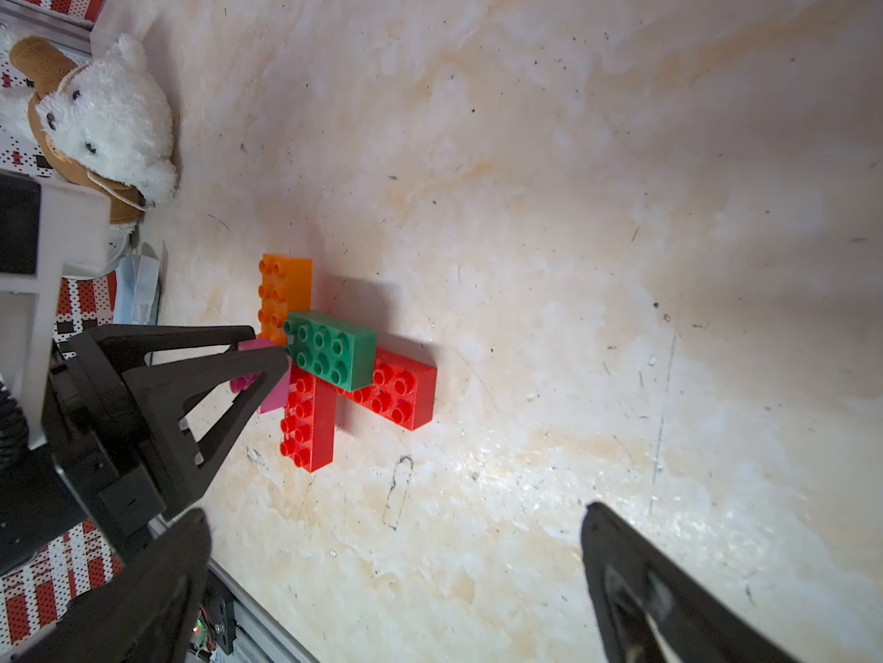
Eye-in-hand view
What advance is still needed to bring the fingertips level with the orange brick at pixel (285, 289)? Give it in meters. About 0.167 meters, forward only.
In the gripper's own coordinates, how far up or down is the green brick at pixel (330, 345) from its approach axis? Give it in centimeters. You'd move 2.4 centimeters down.
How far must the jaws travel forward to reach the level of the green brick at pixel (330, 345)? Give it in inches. 5.0 inches from the fingertips.
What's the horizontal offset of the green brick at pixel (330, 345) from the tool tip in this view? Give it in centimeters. About 3.5 centimeters left, I think.
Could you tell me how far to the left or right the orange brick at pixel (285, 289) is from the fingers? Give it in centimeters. From here, 6.9 centimeters left.
